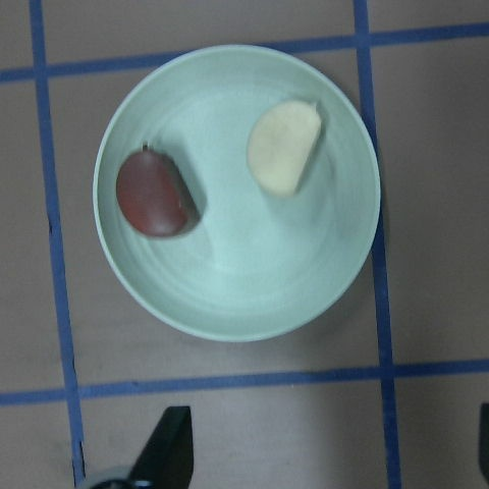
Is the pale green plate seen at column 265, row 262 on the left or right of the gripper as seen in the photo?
left
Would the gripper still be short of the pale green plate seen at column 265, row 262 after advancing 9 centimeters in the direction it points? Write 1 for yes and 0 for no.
1
